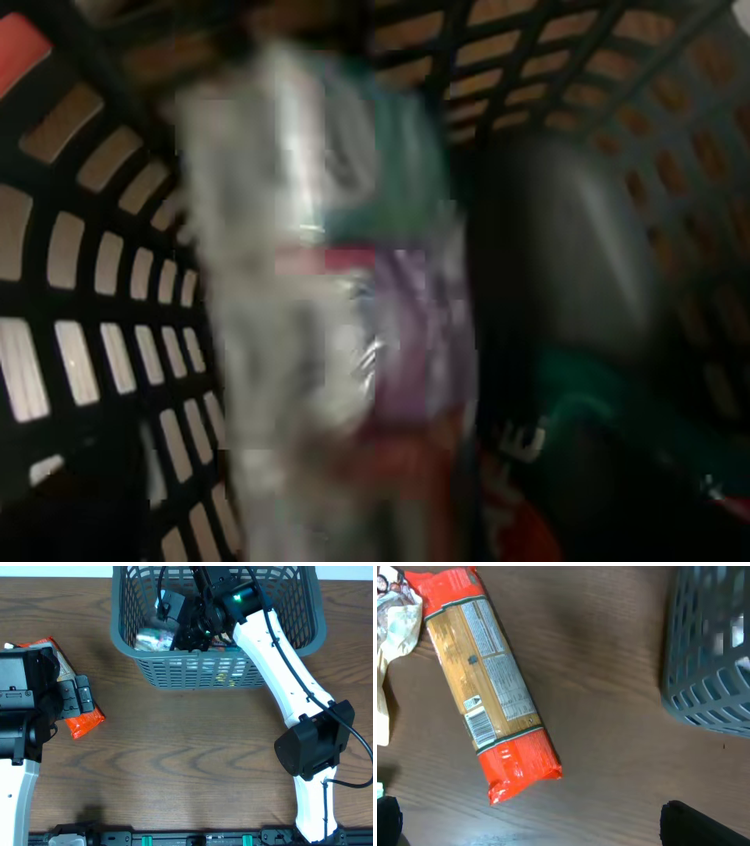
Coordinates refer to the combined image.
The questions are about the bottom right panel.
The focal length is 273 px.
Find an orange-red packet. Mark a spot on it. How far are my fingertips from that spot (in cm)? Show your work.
Where the fingertips would meet: at (527, 813), depth ≈ 9.5 cm
Orange-red packet: at (487, 692), depth ≈ 31.7 cm
Forward = object depth − fingertip depth = 31.7 − 9.5 = 22.2 cm
Right of the fingertips ≈ -4.9 cm
Down from the fingertips ≈ -6.3 cm
Distance = √(forward² + right² + down²) = √(22.2² + (-4.9)² + (-6.3)²) = 23.6 cm
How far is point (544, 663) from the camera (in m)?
0.359
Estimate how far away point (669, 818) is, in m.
0.088
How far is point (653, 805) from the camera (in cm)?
33.1
